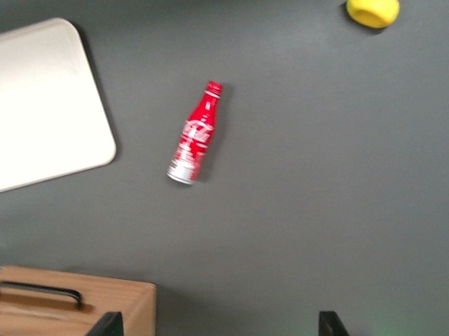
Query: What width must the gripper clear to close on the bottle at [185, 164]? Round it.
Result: 5cm
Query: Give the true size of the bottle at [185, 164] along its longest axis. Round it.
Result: 19cm
